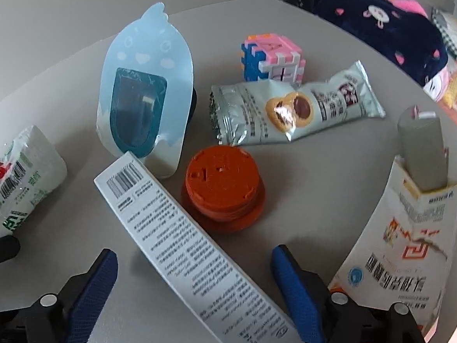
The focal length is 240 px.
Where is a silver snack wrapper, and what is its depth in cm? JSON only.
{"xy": [294, 110], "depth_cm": 14.4}
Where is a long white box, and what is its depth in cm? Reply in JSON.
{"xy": [193, 258], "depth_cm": 9.8}
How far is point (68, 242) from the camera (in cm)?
13.7
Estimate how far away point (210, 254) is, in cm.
9.8
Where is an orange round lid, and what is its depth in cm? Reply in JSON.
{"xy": [222, 186], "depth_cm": 10.8}
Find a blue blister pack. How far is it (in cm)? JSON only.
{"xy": [146, 83], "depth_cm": 12.7}
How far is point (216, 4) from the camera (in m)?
0.302
